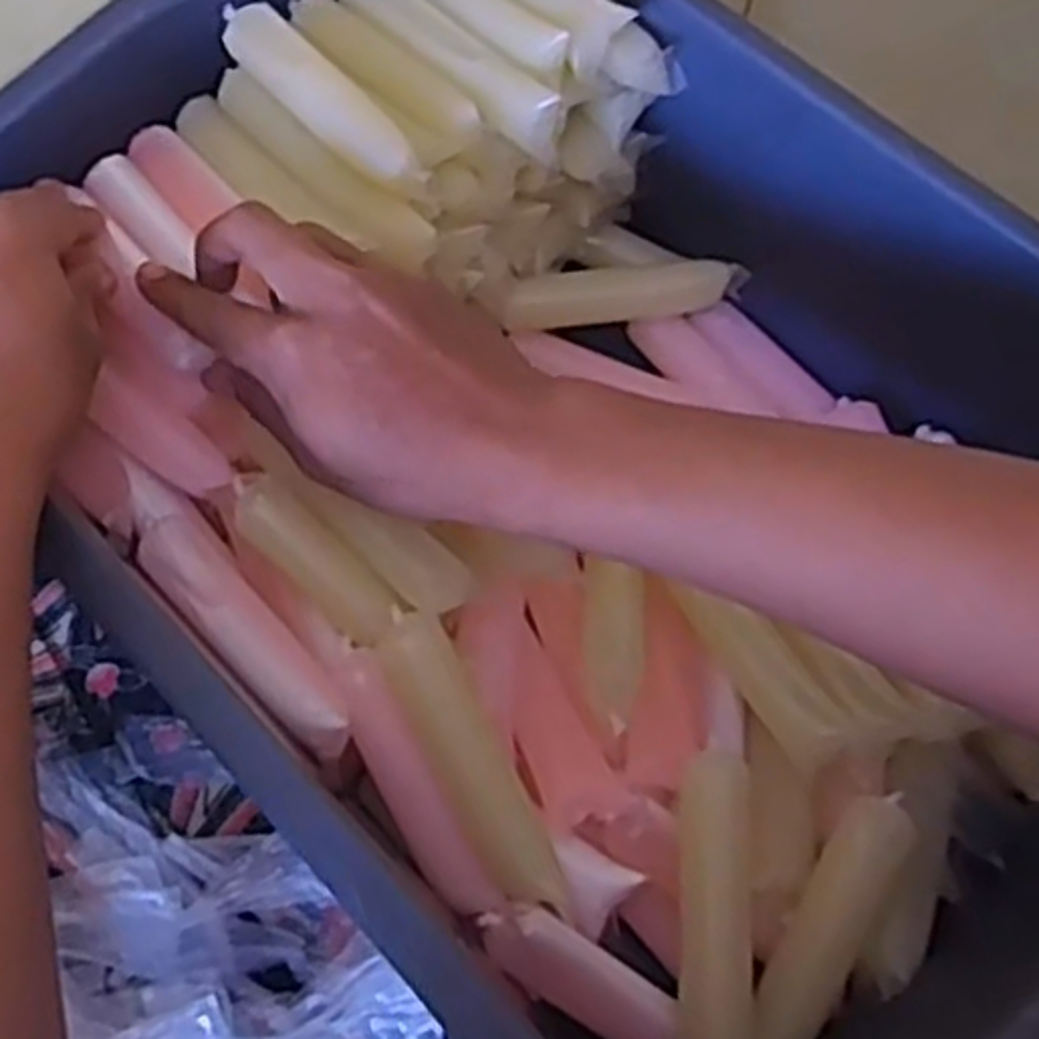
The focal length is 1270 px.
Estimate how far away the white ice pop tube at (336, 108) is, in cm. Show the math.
Opposite edges: (228, 12), (418, 185)
Actual size ≈ 10.6 cm
Size in the image = √((418 - 228)² + (185 - 12)²) = 257 px
Depth = focal length × actual size / size in the image = 1270 × 10.6 / 257 = 52.4 cm
